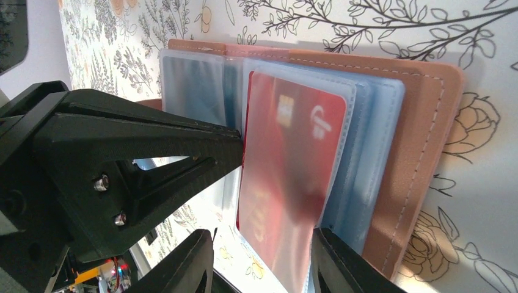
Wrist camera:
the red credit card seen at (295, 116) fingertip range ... 47 millimeters
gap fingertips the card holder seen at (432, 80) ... 73 millimeters
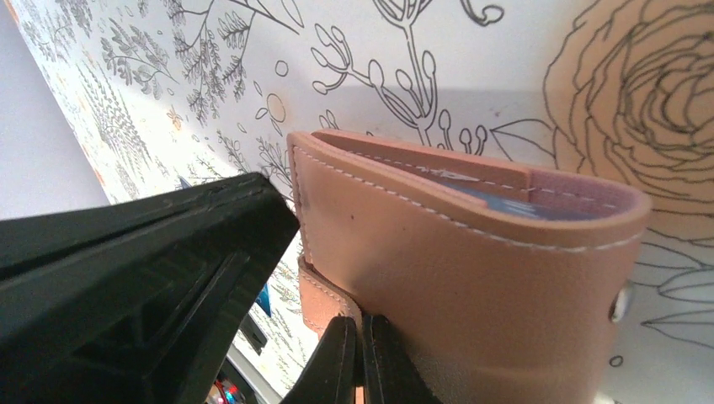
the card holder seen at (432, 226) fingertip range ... 50 millimeters
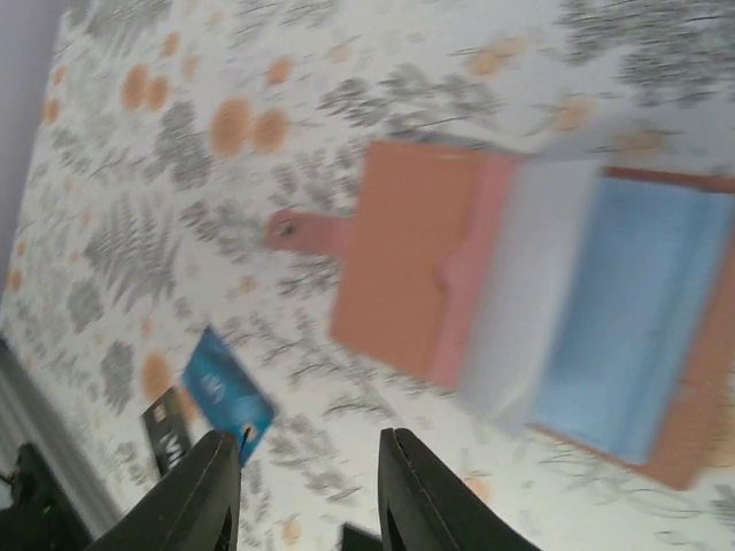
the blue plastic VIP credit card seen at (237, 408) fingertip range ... 230 millimeters
